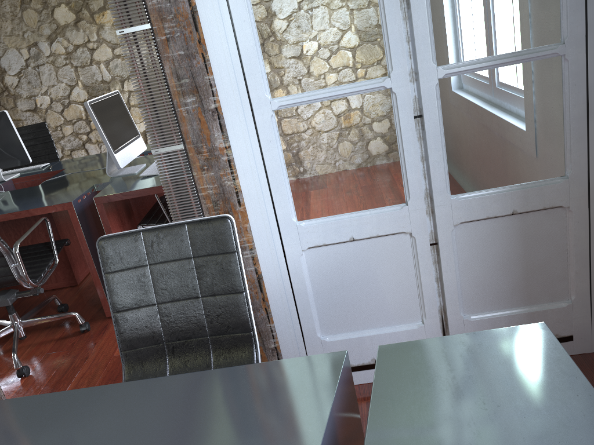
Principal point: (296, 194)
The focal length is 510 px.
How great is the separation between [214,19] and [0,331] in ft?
7.17

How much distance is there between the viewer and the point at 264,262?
190 cm

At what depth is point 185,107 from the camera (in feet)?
5.62

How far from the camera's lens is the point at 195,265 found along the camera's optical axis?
1.54 meters

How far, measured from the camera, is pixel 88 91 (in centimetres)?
469

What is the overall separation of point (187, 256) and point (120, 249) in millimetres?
204

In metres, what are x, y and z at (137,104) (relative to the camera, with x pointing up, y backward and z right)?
(0.82, -4.72, -1.47)

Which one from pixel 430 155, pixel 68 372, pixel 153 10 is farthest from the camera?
pixel 68 372

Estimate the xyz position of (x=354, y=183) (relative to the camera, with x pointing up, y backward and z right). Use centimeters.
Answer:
(3, -180, 20)

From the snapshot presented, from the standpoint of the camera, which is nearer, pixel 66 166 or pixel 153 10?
pixel 153 10

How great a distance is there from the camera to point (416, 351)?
1.17 meters

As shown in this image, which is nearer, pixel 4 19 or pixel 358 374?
pixel 358 374

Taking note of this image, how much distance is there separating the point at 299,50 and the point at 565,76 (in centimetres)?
86

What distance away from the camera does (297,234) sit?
186 cm

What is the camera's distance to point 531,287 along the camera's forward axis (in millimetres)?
1916

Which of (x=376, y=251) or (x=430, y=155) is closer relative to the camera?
(x=430, y=155)

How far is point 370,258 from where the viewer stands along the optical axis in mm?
1899

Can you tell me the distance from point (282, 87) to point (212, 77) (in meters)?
0.23

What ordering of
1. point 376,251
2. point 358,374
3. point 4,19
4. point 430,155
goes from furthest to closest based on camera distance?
1. point 4,19
2. point 358,374
3. point 376,251
4. point 430,155

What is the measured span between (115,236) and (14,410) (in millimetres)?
518

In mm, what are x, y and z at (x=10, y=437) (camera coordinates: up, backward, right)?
(-552, -1163, -650)

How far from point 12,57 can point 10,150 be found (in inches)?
53.3

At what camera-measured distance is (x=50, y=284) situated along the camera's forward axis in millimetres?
3540
